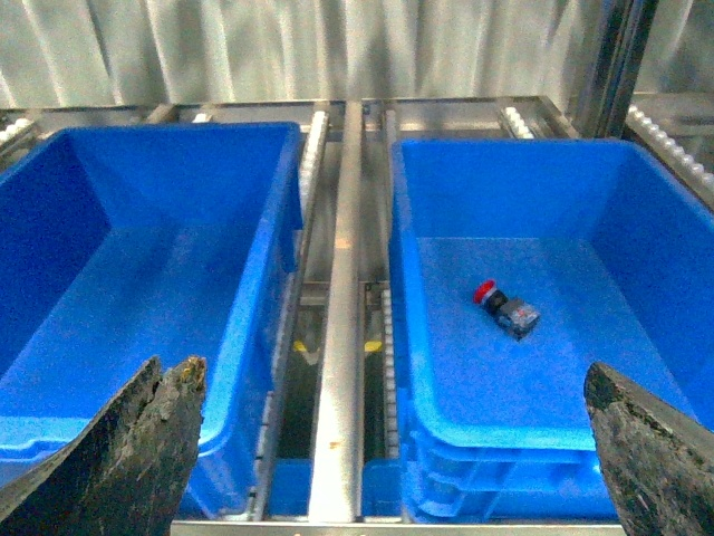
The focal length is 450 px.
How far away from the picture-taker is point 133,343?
0.56 metres

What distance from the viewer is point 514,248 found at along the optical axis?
2.265ft

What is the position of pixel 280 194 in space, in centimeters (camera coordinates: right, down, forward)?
(-9.1, -9.3, 52.7)

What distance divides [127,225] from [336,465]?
22.44 inches

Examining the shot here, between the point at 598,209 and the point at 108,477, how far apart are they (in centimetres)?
73.6

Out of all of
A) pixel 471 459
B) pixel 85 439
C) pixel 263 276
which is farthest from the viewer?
pixel 263 276

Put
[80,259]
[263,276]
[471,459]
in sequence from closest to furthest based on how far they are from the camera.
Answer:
1. [471,459]
2. [263,276]
3. [80,259]

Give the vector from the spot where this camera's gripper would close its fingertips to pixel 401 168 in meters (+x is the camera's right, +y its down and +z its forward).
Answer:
(0.047, -0.154, 0.457)

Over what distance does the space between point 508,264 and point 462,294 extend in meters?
0.10

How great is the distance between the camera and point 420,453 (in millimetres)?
316

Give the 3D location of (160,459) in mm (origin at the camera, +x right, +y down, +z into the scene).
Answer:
(-36, 34, 81)

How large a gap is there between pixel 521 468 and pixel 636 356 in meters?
0.31

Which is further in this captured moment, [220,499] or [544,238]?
[544,238]

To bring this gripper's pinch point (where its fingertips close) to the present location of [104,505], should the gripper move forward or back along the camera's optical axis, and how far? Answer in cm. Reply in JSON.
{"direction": "back", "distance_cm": 3.2}

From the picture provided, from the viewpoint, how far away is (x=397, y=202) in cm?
50.3

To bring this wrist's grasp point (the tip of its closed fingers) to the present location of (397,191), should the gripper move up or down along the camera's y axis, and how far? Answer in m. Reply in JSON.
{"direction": "up", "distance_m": 0.118}

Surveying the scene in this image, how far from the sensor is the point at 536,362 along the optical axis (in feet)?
1.70

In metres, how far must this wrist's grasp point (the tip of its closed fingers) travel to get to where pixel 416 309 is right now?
0.27

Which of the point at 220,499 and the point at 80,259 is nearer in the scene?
the point at 220,499

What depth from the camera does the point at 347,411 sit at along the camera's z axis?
17.17 inches

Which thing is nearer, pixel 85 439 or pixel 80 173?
pixel 85 439

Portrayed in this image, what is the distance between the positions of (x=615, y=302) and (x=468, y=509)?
38.3 centimetres

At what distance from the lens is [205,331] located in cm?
57.7

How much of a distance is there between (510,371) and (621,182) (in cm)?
33.6

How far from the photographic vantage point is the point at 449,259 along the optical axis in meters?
0.67

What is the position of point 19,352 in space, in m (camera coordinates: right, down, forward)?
(-0.416, 0.097, 0.542)

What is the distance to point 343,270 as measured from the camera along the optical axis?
0.59 metres
